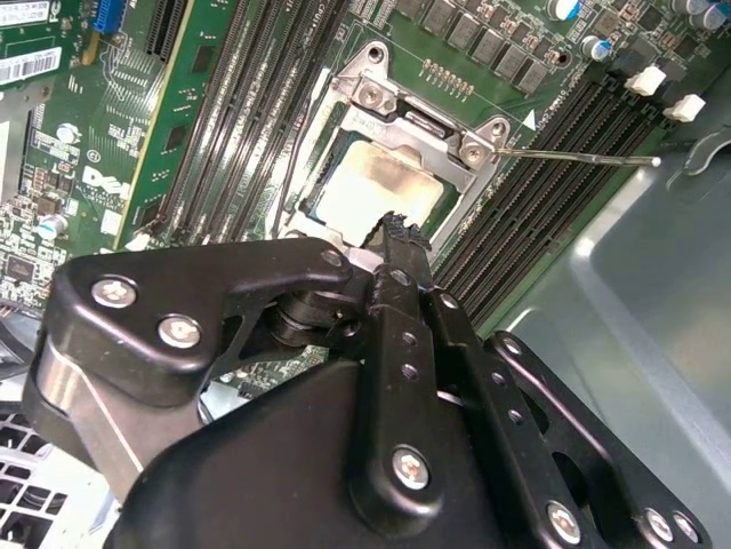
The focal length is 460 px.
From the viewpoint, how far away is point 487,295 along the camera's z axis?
0.22 meters

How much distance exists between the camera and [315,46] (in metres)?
0.16

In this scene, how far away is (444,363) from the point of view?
10.4cm

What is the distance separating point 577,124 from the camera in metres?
0.18

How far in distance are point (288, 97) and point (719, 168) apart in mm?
159

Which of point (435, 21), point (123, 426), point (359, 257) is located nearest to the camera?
point (123, 426)

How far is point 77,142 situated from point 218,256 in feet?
0.44

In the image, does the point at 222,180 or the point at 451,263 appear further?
the point at 451,263

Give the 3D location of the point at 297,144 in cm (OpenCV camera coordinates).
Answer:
(-2.6, -5.1, 18.0)

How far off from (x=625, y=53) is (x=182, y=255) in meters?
0.16

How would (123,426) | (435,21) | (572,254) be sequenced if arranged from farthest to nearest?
(572,254), (435,21), (123,426)

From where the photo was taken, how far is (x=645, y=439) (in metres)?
0.14

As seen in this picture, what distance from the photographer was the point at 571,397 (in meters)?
0.11

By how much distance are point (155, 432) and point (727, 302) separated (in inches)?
6.47

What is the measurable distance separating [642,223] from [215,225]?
179 millimetres

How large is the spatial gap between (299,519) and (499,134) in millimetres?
164

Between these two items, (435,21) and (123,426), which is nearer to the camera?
(123,426)

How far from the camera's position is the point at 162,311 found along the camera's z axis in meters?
0.07

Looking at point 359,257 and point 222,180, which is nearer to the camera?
point 359,257

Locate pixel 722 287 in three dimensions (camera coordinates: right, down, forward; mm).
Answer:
(116, 5, 145)

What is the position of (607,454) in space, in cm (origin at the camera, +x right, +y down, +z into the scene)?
(5.0, 3.8, 9.3)

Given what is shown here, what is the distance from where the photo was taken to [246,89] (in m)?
0.17

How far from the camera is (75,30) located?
138 millimetres
